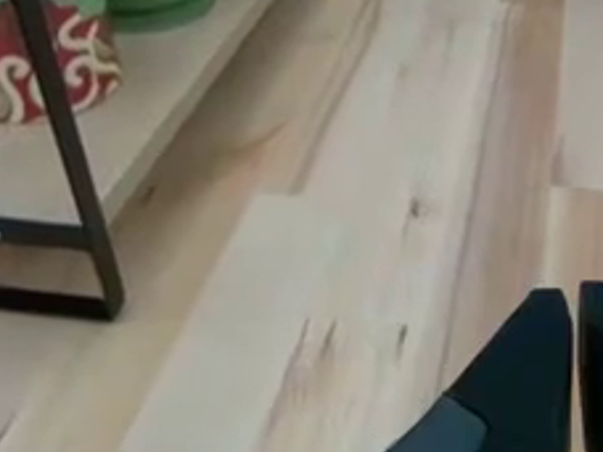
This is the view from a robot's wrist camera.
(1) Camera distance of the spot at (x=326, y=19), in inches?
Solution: 20.7 inches from the camera.
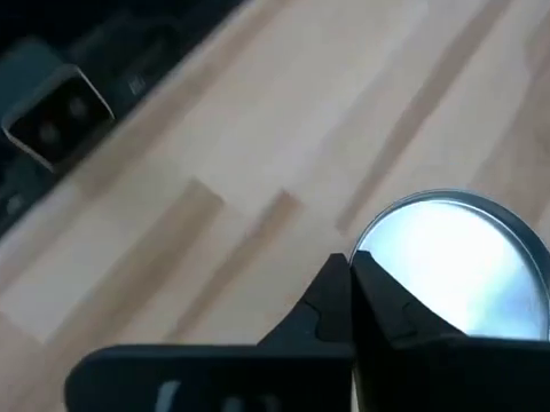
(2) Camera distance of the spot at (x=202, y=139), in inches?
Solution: 8.1 inches from the camera.
